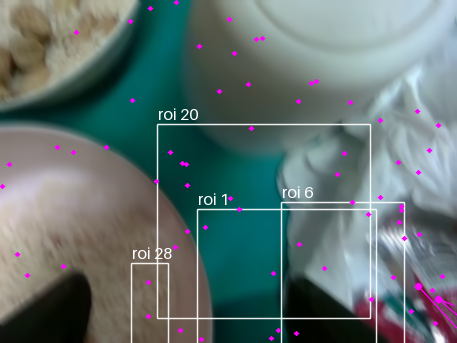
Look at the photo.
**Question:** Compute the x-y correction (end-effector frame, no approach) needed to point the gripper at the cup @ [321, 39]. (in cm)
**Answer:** 2.8cm to the right / 6.2cm up.

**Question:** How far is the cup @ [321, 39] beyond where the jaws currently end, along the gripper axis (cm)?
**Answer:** Approx. 0.9cm.

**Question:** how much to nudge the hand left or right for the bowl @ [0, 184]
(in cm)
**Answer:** 7.0cm to the left.

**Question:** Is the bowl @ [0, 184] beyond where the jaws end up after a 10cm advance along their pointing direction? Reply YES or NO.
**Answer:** NO.

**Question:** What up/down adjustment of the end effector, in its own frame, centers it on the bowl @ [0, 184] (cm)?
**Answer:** 0.6cm up.

